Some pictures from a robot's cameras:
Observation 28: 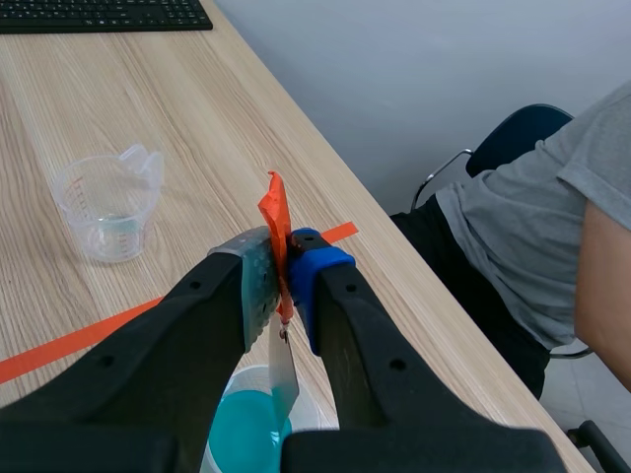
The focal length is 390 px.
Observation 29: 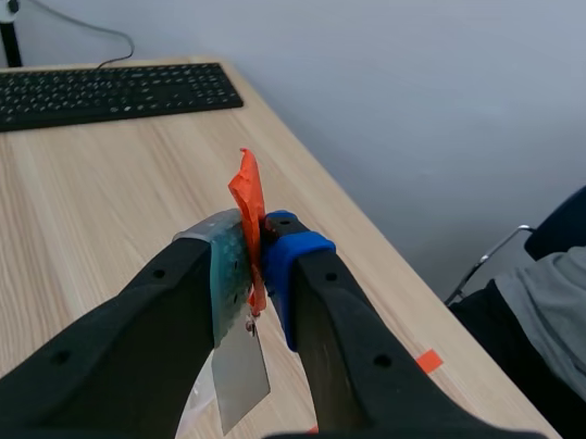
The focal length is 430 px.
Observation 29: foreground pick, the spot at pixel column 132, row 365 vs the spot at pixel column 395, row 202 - the spot at pixel column 132, row 365
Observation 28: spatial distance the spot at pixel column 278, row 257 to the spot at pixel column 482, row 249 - 69.6cm
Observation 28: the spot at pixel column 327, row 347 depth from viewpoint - 9.7cm
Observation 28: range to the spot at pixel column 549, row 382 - 134.2cm
